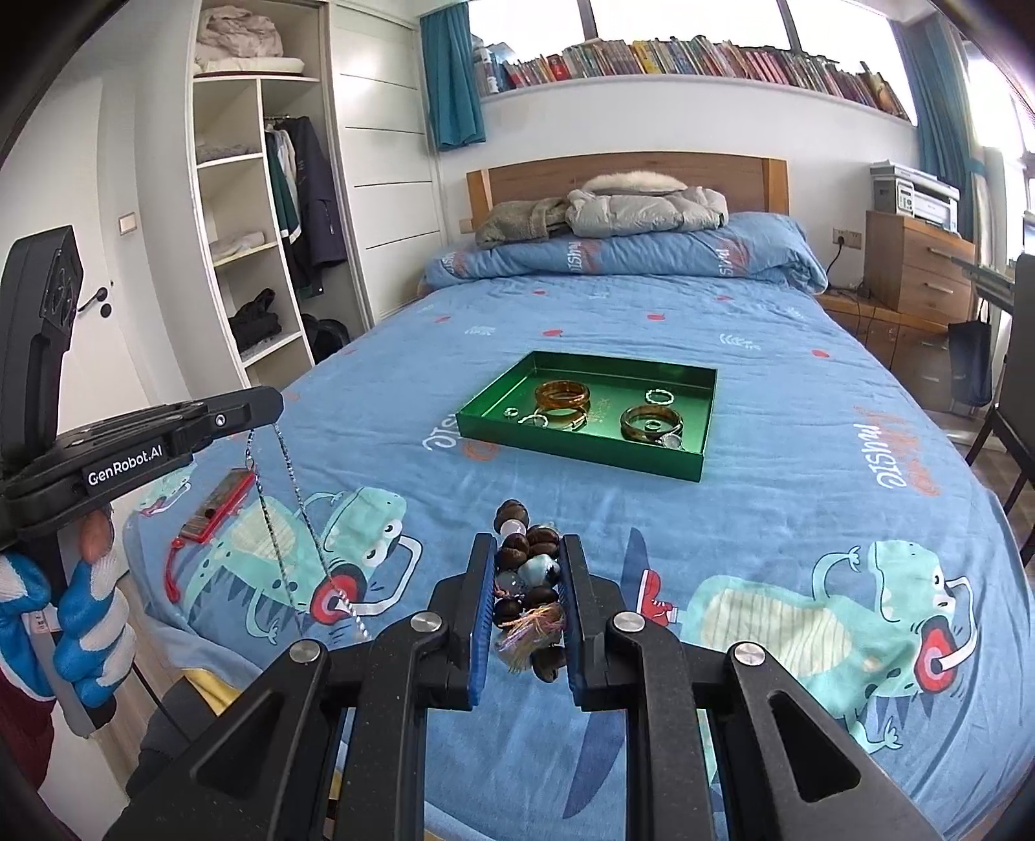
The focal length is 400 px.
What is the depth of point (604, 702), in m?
0.06
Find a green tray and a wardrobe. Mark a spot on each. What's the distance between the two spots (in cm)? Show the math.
Green tray: pixel (620, 383), depth ≈ 57.1 cm
Wardrobe: pixel (393, 200), depth ≈ 154.9 cm
Difference across the image ≈ 129.7 cm
Depth difference = 154.9 − 57.1 = 97.8 cm
Total distance = √(difference across the image² + depth difference²) = √(129.7² + 97.8²) = 162.4 cm
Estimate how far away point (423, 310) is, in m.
1.20
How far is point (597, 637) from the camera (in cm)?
7.1
